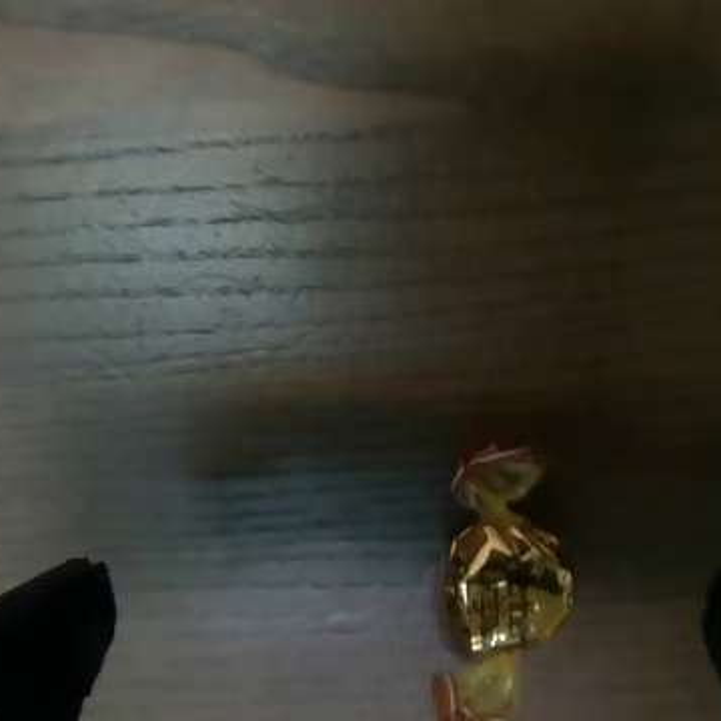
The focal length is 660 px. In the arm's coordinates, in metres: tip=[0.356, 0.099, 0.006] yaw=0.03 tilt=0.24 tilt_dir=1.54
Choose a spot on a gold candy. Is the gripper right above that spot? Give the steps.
Gold candy: at (503, 571)
Spot straight below the gripper: (416, 505)
Gap right in the picture: about 0.015 m
Gap up in the picture: about -0.005 m
Picture right, in the arm's axes = (cos(yaw), sin(yaw)) = (cos(0.03), sin(0.03)) = (1.000, 0.030)
Picture up, in the arm's axes = (-sin(yaw), cos(yaw)) = (-0.030, 1.000)
Move = gap right * picture right + gap up * picture up = 0.015 * (1.000, 0.030) + (-0.005) * (-0.030, 1.000) = (0.015, -0.005) m
Goal = tip + move = (0.356, 0.099) + (0.015, -0.005) = (0.371, 0.094) m
Distance to move = sqrt(0.015^2 + (-0.005)^2) = 0.016 m
Lined up (within 0.02 m)? 0.016 < 0.02, so yes
